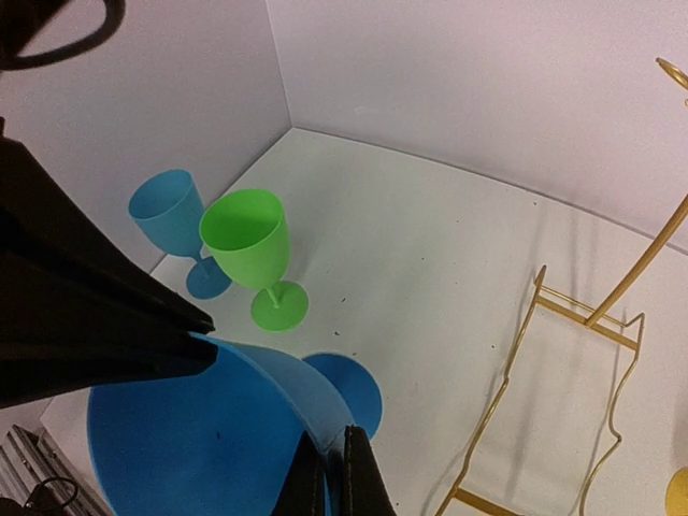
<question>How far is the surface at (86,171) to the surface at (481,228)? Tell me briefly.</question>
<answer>54.4 centimetres or so.</answer>
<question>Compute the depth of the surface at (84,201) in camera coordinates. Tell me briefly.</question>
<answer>The camera is 39.2 centimetres from the surface at (84,201).</answer>
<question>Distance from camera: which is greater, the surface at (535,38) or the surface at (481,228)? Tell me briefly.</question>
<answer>Looks like the surface at (481,228).</answer>
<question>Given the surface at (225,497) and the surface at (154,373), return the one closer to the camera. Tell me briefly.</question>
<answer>The surface at (154,373) is closer to the camera.</answer>
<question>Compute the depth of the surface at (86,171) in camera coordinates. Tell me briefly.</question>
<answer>Around 38.0 centimetres.</answer>
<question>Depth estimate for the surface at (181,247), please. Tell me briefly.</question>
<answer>It's roughly 40.6 centimetres from the lens.</answer>
